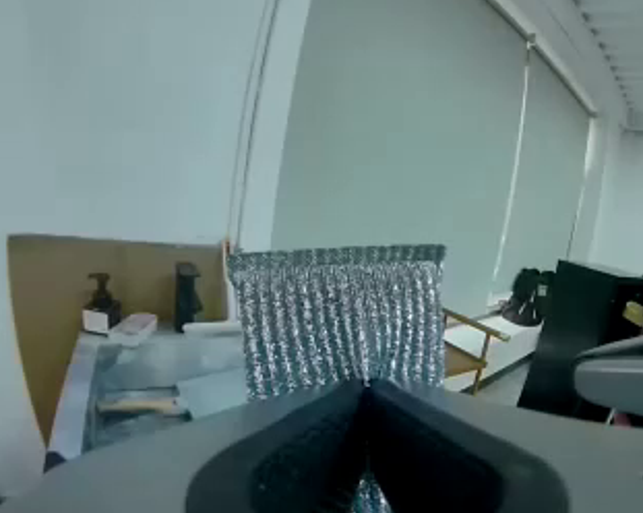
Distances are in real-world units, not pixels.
A straight line from the point at (550, 75) to the point at (242, 85) would be 2.63 m long.
The z-distance from the camera to the point at (528, 94) is 1.79 m.
The point at (408, 205) appears at a camera distance of 1.42 m.
The distance from the camera to the point at (110, 195) is 0.72 m.
